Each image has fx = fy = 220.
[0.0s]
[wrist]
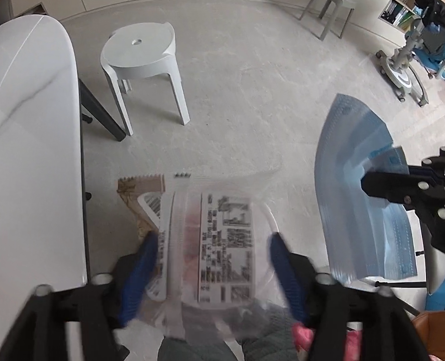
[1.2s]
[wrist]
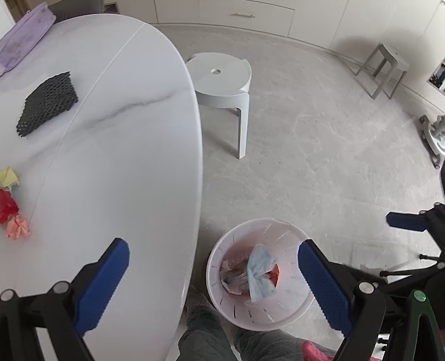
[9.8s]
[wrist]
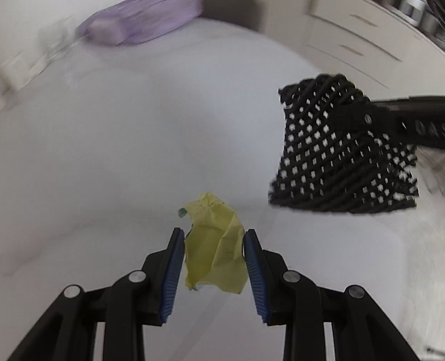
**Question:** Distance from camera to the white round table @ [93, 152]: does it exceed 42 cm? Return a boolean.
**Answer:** false

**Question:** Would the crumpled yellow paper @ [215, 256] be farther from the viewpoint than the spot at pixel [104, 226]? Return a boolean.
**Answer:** false

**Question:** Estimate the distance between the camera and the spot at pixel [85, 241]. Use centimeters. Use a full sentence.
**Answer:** From the viewpoint of this photo, the spot at pixel [85, 241] is 19.8 cm away.

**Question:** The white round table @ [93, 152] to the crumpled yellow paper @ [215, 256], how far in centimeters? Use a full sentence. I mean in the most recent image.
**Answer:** Measured point to point, the white round table @ [93, 152] and the crumpled yellow paper @ [215, 256] are 24.0 cm apart.

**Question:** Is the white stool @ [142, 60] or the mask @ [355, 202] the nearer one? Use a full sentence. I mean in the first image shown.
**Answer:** In the comparison between the white stool @ [142, 60] and the mask @ [355, 202], the closer to the camera is the mask.

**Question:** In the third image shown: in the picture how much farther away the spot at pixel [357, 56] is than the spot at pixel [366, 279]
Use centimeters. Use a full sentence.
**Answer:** The spot at pixel [357, 56] sits deeper in the scene than the spot at pixel [366, 279], by 106.1 cm.

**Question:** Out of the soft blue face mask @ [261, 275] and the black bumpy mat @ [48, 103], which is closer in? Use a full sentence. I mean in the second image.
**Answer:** Between the soft blue face mask @ [261, 275] and the black bumpy mat @ [48, 103], the one that comes first in depth is the black bumpy mat.

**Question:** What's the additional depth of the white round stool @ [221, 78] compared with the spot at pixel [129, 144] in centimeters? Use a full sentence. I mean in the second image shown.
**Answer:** The distance from the camera to the white round stool @ [221, 78] exceeds that to the spot at pixel [129, 144] by 47.8 cm.

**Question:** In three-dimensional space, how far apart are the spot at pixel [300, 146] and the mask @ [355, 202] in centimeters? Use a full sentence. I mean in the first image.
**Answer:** distance from the spot at pixel [300, 146] to the mask @ [355, 202] is roughly 97.0 cm

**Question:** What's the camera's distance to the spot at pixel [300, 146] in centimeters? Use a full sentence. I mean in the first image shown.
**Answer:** From the lens, the spot at pixel [300, 146] is about 103.5 cm away.

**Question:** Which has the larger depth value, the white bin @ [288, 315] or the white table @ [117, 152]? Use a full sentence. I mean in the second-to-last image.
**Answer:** Measured from the camera, the farther of the white bin @ [288, 315] and the white table @ [117, 152] is the white bin.

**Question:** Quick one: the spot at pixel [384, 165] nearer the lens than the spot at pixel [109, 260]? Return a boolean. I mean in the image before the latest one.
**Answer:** false

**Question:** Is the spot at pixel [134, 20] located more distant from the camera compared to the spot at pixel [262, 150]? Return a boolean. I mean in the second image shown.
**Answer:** false

